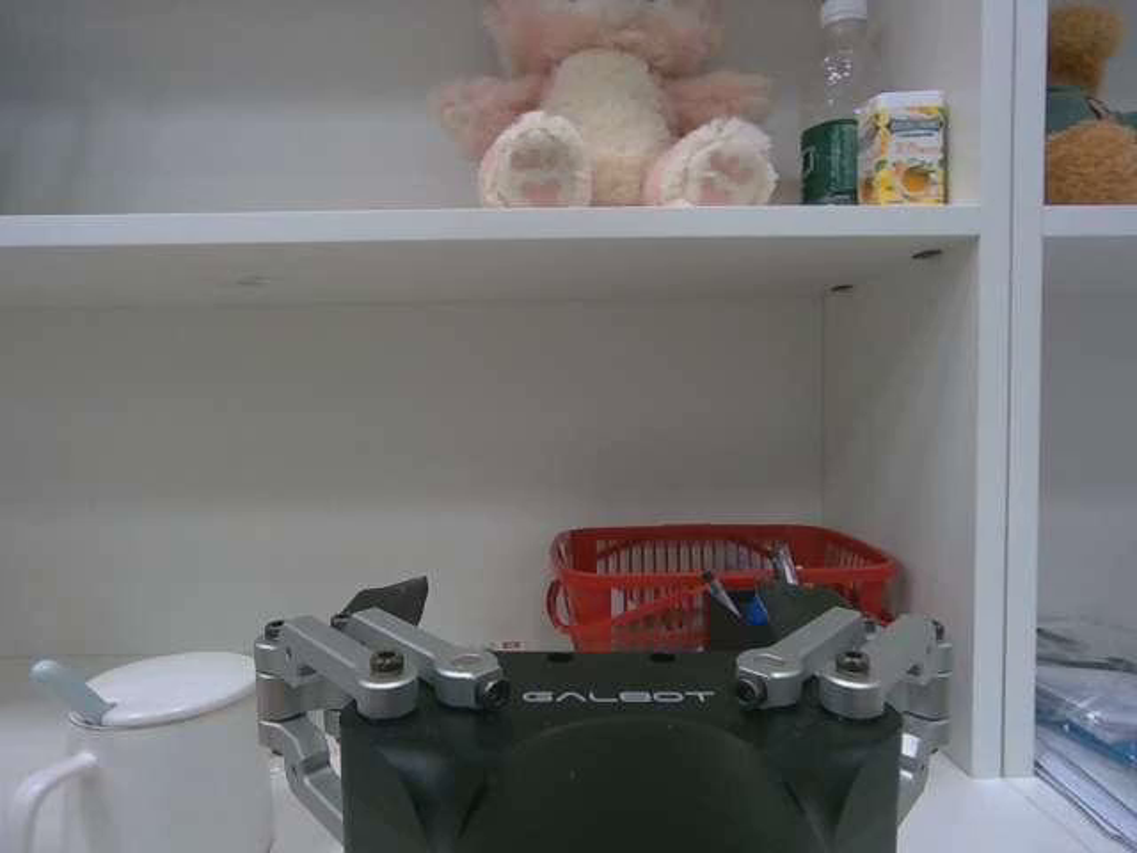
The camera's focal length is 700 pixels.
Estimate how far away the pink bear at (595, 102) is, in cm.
51.8
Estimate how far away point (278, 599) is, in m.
0.650
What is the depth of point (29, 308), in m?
0.626
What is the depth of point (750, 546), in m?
0.643
